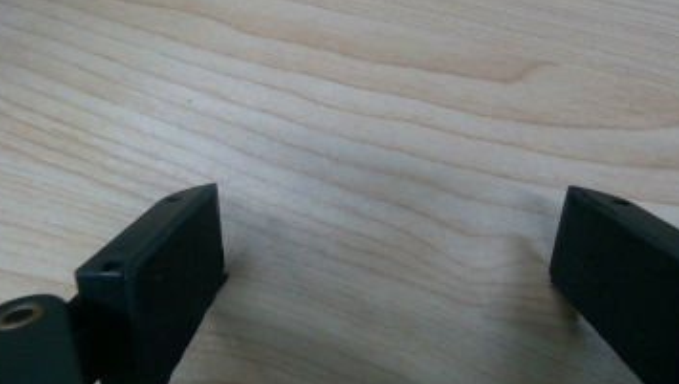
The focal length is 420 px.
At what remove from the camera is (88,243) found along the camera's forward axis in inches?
4.20

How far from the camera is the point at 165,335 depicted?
6.9 centimetres

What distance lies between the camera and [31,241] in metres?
0.107

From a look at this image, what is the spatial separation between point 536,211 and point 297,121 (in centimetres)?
7.1

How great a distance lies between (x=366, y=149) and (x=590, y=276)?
63 millimetres

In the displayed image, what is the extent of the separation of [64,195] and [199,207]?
0.058m

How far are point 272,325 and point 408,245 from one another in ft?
0.125

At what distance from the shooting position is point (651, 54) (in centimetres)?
13.2

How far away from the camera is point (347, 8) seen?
0.475 ft

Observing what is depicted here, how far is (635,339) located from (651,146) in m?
0.074

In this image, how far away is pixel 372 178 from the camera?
0.372 ft

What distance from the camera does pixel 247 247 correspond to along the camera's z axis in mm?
105

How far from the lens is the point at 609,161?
0.114 meters

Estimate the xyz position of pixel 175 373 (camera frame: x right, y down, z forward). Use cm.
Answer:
(-3.6, 4.0, 9.2)

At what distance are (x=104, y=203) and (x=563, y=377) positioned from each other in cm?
12.0

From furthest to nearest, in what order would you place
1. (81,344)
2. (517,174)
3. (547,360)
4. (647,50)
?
(647,50)
(517,174)
(547,360)
(81,344)

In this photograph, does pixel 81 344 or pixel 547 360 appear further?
pixel 547 360

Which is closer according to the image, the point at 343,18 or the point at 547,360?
the point at 547,360

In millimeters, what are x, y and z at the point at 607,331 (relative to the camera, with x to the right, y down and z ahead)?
(47, 25, 72)

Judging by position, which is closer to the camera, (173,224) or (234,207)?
(173,224)

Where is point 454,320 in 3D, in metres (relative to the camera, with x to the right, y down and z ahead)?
(0.027, 0.030, 0.096)

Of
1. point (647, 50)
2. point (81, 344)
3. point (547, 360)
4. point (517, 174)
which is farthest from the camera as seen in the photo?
point (647, 50)

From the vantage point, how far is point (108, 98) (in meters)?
0.128
